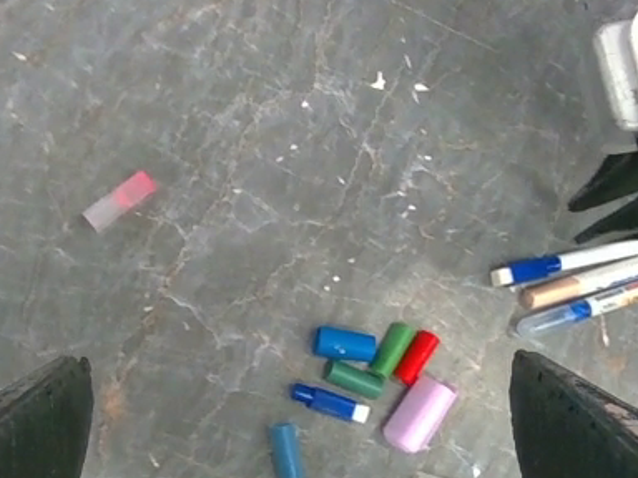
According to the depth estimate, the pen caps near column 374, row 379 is 15 inches from the camera.
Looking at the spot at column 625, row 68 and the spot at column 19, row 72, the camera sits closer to the spot at column 625, row 68.
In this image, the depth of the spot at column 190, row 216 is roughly 15 inches.
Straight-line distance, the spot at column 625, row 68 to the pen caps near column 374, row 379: 8 inches.
